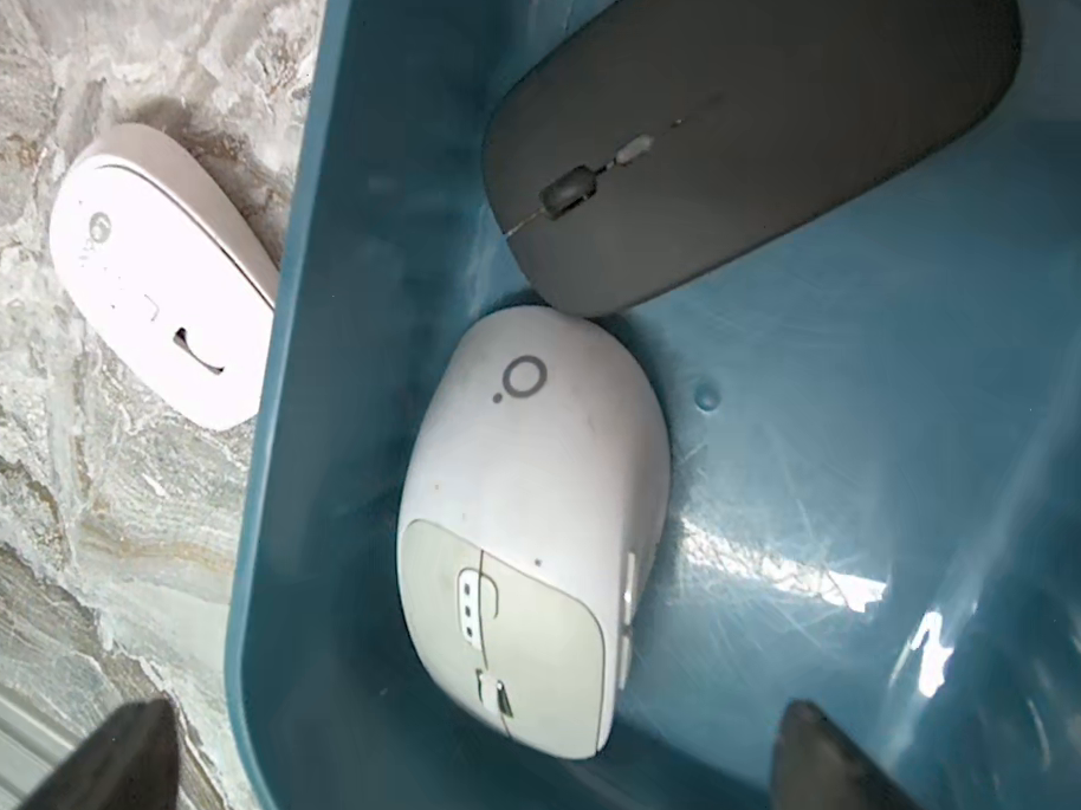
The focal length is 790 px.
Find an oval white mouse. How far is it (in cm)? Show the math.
Pixel: (160, 258)
Edges: (104, 338), (242, 219)
Size in the image = √((242 - 104)² + (338 - 219)²) = 182 px
Actual size ≈ 6.0 cm
Depth = focal length × actual size / size in the image = 790 × 6.0 / 182 = 26.0 cm
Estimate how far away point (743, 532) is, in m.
0.197
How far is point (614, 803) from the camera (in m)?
0.210
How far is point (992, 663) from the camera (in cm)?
17.1
